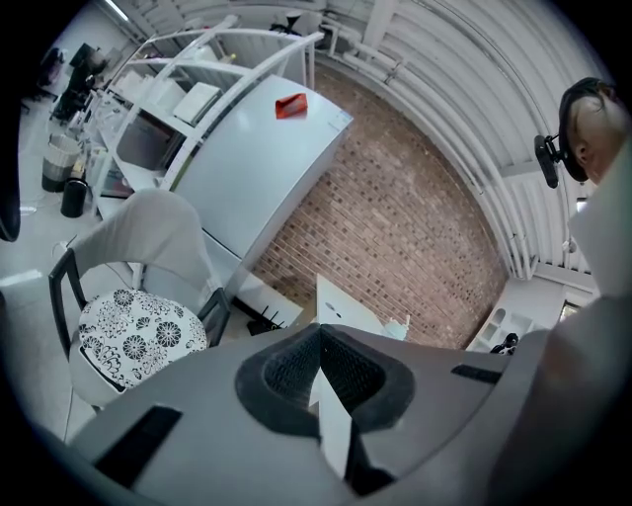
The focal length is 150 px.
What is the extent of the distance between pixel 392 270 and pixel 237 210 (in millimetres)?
1409

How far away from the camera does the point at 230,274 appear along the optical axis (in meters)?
0.675

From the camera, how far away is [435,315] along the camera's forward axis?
60.83 inches

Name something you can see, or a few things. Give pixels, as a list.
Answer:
- flower-patterned cushion (139, 331)

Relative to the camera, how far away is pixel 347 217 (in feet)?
4.297

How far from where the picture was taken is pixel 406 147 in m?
1.237

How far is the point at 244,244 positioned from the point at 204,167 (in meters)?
0.447

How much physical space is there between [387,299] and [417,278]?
1.334 ft

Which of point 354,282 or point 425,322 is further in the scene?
point 425,322

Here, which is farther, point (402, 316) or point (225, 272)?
point (402, 316)

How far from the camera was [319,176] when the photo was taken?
3.682 ft

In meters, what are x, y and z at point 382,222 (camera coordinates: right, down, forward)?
(0.597, -0.274, 1.335)

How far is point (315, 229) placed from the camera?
1.309 metres

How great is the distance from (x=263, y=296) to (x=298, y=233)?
2.248 ft

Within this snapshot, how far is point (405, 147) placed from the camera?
1.236 m

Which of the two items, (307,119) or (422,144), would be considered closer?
(307,119)

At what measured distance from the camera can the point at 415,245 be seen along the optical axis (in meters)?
1.388

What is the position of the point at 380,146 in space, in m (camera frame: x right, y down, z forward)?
(0.599, -1.025, 1.226)
